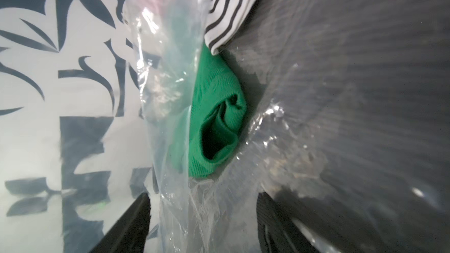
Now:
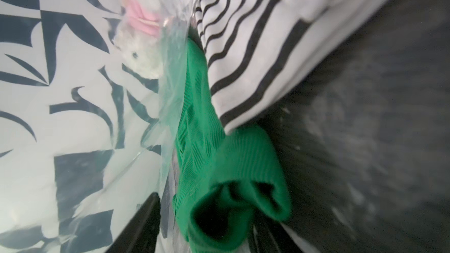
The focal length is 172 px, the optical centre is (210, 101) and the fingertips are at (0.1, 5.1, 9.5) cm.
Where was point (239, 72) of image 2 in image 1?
[221, 18]
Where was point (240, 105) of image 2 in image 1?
[220, 35]
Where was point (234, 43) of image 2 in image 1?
[219, 1]
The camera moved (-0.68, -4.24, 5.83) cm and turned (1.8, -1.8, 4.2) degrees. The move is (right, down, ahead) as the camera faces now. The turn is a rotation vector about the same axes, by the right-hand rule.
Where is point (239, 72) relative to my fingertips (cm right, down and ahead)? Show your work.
Same point in image 1: (221, 18)
Lens distortion: small, but non-square pixels can throw off triangulation
Depth by eye ≈ 7.8 cm
Right of the camera = (x - centre x) · depth / focal length = (239 - 210) · 7.8 / 172 = 1.3 cm
Down from the camera = (y - centre y) · depth / focal length = (72 - 101) · 7.8 / 172 = -1.3 cm
Offset = (right, down, depth) - fingertips = (1.3, -1.3, 7.8) - (0.1, 5.1, 9.5) = (1.2, -6.4, -1.7) cm
Would the fingertips close on that exact spot? no
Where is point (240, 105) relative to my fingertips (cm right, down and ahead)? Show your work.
Same point in image 1: (220, 35)
Lens distortion: small, but non-square pixels can throw off triangulation
Depth by eye ≈ 7.5 cm
Right of the camera = (x - centre x) · depth / focal length = (240 - 210) · 7.5 / 172 = 1.3 cm
Down from the camera = (y - centre y) · depth / focal length = (105 - 101) · 7.5 / 172 = 0.2 cm
Offset = (right, down, depth) - fingertips = (1.3, 0.2, 7.5) - (0.1, 5.1, 9.5) = (1.2, -4.9, -2.0) cm
Would the fingertips close on that exact spot? no
